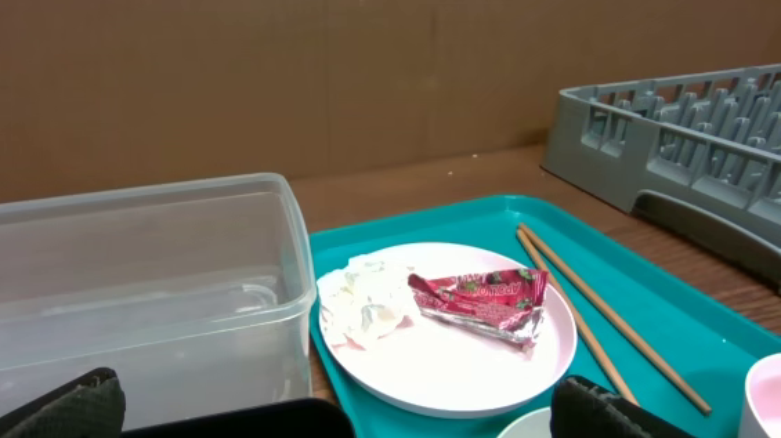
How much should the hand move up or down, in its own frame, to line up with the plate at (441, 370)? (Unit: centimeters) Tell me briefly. The gripper should go 14.7 cm down.
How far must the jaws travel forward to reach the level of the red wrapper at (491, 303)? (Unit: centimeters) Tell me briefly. I'd say 20.1 cm.
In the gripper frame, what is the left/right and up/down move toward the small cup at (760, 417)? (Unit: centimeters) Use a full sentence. Move the gripper 21.4 cm to the right and 11.0 cm down.
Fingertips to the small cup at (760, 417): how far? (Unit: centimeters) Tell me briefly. About 25.7 cm straight-line.
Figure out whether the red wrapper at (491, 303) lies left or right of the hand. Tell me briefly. Hmm, right.
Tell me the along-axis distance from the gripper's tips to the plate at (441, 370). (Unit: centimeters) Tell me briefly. Close to 16.5 cm.
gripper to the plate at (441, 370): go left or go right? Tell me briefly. Going by the photo, right.
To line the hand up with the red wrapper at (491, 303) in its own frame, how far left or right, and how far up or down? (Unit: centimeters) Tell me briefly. Shift 11.0 cm to the right and 11.6 cm down.
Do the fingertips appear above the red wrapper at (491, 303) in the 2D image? No.
